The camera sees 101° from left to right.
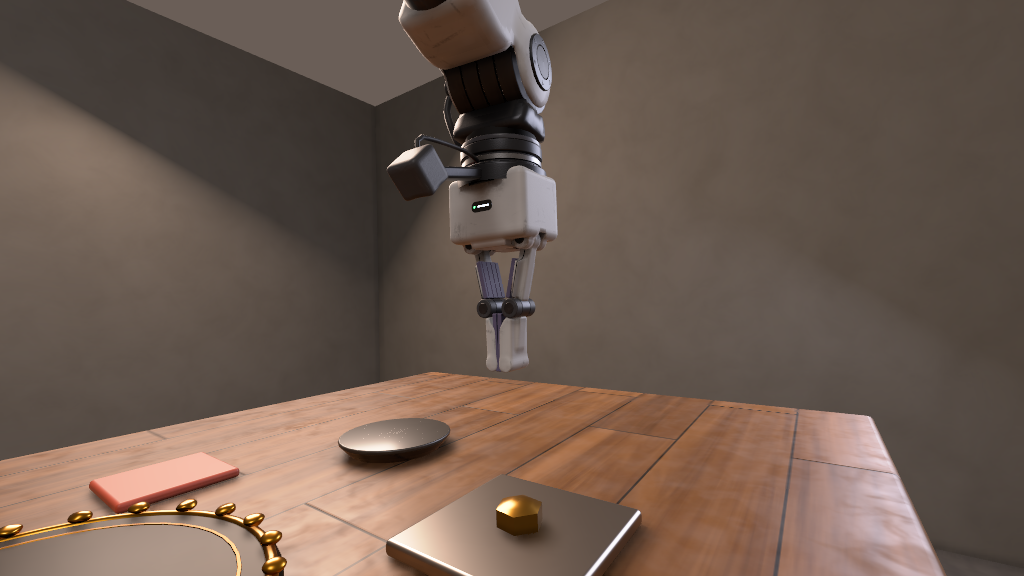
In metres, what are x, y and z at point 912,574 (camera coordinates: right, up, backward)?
(0.252, -0.180, -0.268)

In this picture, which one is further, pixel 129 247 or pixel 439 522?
pixel 129 247

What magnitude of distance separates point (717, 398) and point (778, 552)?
75.49 inches

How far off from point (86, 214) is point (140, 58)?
0.895 m

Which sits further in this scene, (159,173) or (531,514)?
(159,173)

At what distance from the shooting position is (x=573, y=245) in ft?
8.058

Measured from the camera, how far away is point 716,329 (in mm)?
2018

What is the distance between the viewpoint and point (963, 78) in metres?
1.552

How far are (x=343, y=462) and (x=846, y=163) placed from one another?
2.123 m

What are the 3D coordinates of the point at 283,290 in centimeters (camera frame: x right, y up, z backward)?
(-152.5, -1.7, -284.9)

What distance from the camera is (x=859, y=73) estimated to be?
1723 mm

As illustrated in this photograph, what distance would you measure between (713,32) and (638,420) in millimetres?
2145

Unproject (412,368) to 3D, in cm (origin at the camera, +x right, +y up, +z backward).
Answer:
(-75.2, -60.9, -322.8)

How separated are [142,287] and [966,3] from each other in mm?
3807

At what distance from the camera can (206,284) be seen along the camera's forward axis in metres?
2.489

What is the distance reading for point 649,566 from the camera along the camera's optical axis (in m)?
0.284

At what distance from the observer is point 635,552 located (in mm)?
300

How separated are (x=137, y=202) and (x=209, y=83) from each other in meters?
0.841

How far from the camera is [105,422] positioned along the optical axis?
6.932 ft

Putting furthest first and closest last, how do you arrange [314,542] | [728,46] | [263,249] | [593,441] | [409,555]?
1. [263,249]
2. [728,46]
3. [593,441]
4. [314,542]
5. [409,555]

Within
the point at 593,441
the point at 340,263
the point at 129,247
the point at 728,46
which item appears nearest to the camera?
the point at 593,441

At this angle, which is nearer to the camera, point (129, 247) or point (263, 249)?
point (129, 247)

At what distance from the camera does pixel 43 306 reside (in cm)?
195.9
